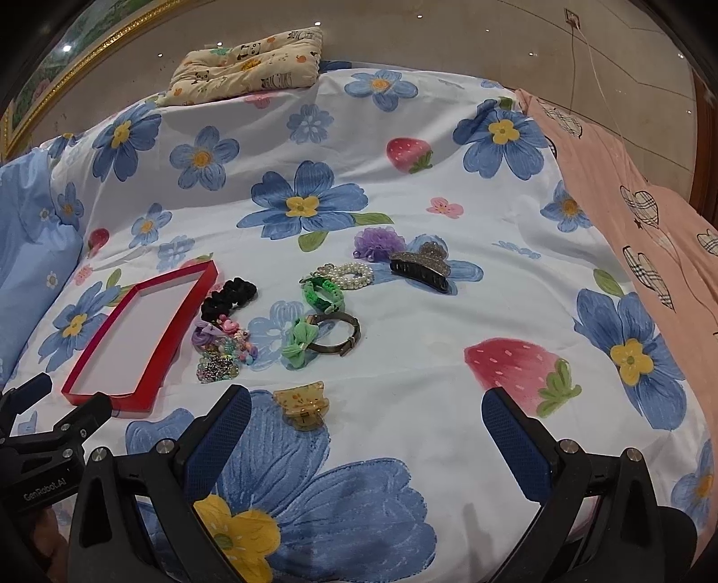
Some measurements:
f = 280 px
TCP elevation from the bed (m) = 0.091
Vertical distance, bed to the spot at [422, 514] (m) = 0.000
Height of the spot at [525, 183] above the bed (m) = 0.090
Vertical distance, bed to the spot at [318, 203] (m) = 0.027
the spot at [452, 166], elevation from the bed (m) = 0.094
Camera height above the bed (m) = 0.201
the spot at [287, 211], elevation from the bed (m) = 0.020
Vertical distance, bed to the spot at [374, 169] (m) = 0.083
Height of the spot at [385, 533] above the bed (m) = 0.000
